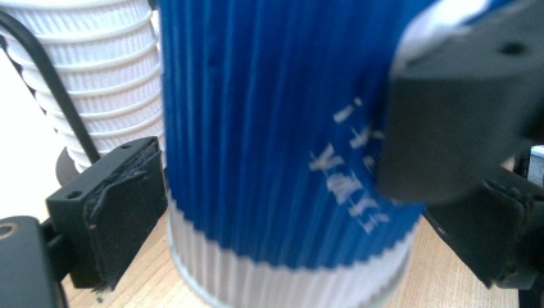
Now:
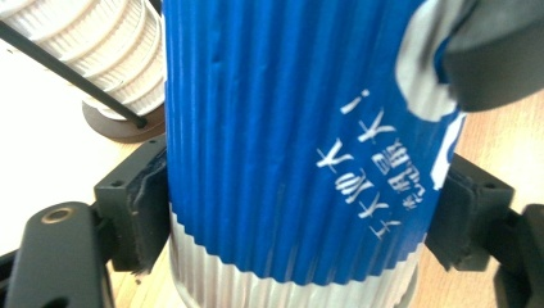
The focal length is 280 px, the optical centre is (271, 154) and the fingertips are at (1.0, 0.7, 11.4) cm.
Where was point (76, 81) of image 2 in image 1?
[71, 116]
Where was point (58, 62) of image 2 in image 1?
[66, 93]
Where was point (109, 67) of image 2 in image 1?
[109, 115]
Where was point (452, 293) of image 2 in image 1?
out of view
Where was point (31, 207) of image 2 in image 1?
out of view
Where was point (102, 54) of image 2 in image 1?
[108, 102]
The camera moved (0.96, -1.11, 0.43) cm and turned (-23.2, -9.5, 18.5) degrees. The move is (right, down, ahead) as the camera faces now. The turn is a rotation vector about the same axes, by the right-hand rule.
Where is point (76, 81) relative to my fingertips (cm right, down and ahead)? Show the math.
Same point in image 1: (71, 116)
Lens distortion: small
With the camera's turn undone = (71, 116) rotated by (23.2, 9.5, -18.5) degrees = (100, 62)
Disparity in x = 100 - 76 = 24 px
Pixels from centre = 100 - 271 = -171 px
Depth = (focal length * move right - pixels from centre * move ahead) / disparity = (280 * 0.96 - (-171) * 0.43) / 24 = (268.8 - (-73.53)) / 24 = 342.33 / 24 = 14.3 cm
Right of the camera = (x - centre x) * depth / focal length = (76 - 271) * 14.3 / 280 = -10.0 cm
Down from the camera = (y - centre y) * depth / focal length = (81 - 154) * 14.3 / 280 = -3.7 cm
Offset = (right, down, depth) - fingertips = (-10.0, -3.7, 14.3) - (1.0, 0.7, 11.4) = (-11.0, -4.4, 2.9) cm
Between the fingers? no
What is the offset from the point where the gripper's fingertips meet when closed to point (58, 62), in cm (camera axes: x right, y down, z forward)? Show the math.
Same point in image 1: (66, 93)
Lens distortion: small
With the camera's turn undone = (66, 93) rotated by (23.2, 9.5, -18.5) degrees = (83, 41)
Disparity in x = 83 - 58 = 25 px
Pixels from centre = 83 - 271 = -188 px
Depth = (focal length * move right - pixels from centre * move ahead) / disparity = (280 * 0.96 - (-188) * 0.43) / 25 = (268.8 - (-80.84)) / 25 = 349.64 / 25 = 14.0 cm
Right of the camera ≈ -10.8 cm
Down from the camera ≈ -4.7 cm
Offset = (right, down, depth) - fingertips = (-10.8, -4.7, 14.0) - (1.0, 0.7, 11.4) = (-11.8, -5.4, 2.6) cm
Between the fingers? no
